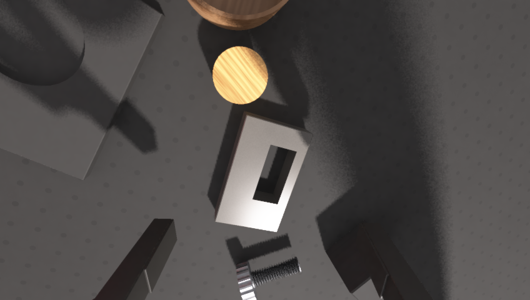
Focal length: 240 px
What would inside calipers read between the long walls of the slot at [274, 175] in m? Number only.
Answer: 0.02
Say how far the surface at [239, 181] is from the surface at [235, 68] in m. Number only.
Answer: 0.07
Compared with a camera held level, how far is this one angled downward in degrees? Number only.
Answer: 70
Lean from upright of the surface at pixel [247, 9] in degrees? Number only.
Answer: 90
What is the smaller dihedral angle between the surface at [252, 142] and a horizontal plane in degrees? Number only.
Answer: 0
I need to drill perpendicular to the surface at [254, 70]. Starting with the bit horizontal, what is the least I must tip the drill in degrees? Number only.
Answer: 90
